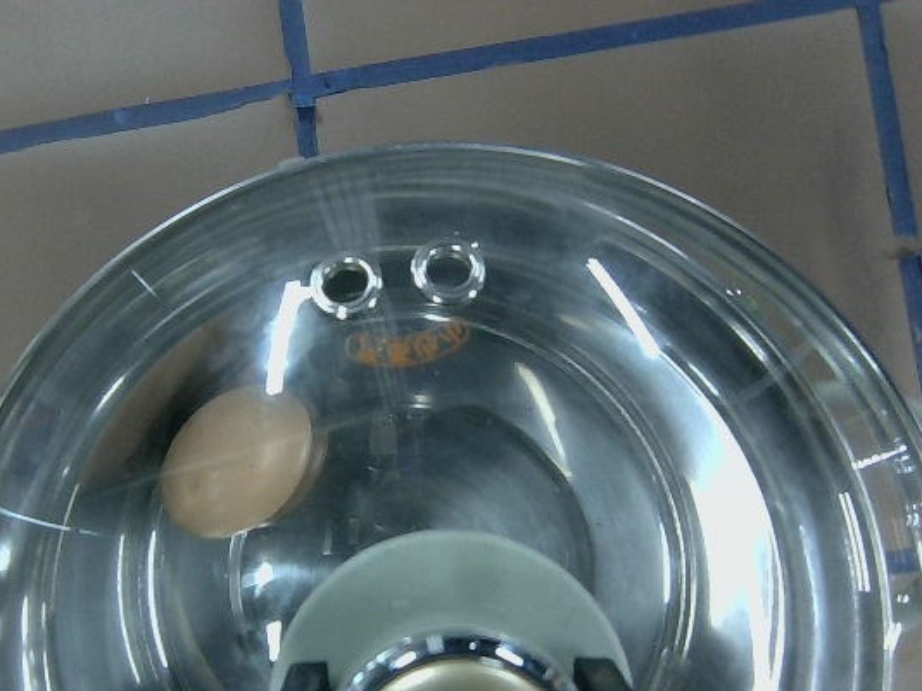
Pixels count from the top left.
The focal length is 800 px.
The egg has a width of 5.5 centimetres.
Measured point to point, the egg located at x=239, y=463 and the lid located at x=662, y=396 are 13.3 centimetres apart.
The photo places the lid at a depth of 23.8 centimetres.
